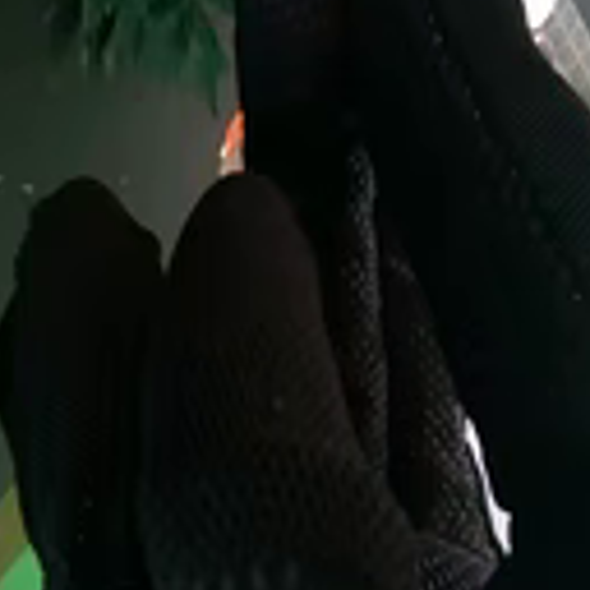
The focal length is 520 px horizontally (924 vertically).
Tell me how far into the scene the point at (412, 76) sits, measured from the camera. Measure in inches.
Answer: 2.8 in.
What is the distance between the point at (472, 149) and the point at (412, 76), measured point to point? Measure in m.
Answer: 0.010 m.
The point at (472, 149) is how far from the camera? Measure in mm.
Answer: 66 mm.
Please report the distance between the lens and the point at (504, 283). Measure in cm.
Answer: 6.5 cm.
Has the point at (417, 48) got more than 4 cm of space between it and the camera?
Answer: Yep.
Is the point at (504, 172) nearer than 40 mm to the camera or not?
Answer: Nope.
